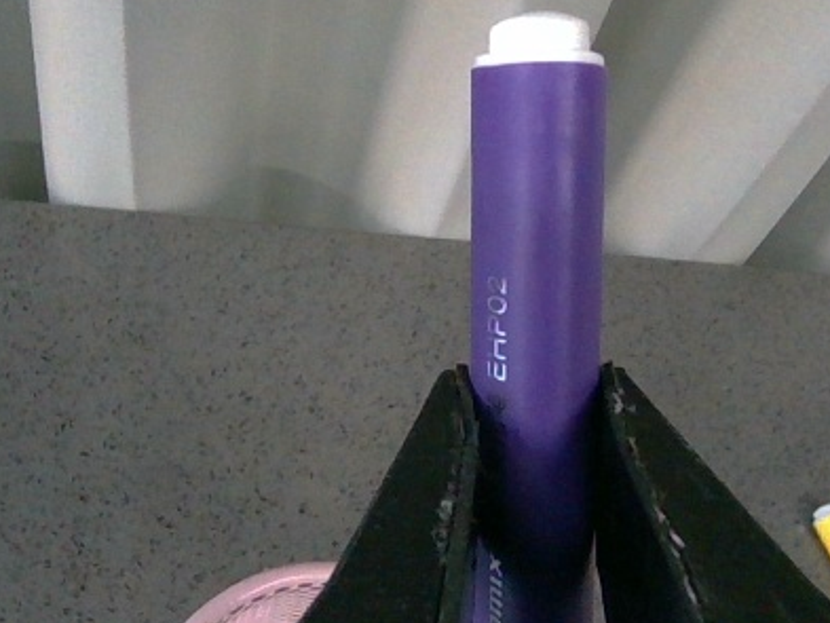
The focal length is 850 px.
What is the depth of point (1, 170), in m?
0.42
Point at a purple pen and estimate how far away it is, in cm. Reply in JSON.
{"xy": [539, 87], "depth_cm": 8.9}
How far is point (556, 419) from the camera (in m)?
0.09
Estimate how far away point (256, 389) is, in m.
0.36
